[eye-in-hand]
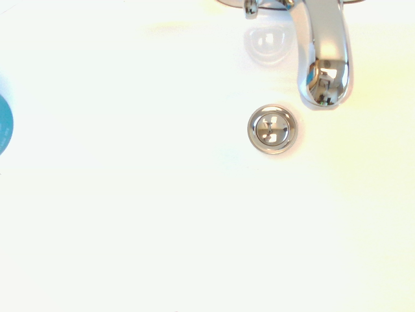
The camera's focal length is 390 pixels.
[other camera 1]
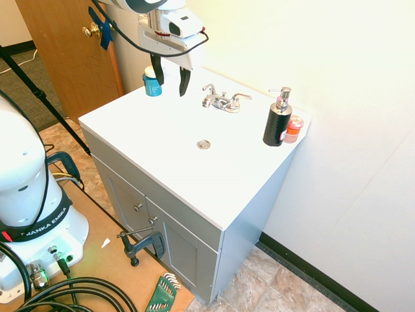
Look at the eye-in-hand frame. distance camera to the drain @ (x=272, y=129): 39.5 cm.
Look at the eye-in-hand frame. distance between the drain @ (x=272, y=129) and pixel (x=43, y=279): 27.1 cm.
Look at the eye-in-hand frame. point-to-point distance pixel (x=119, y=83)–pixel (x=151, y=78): 3.3 cm.
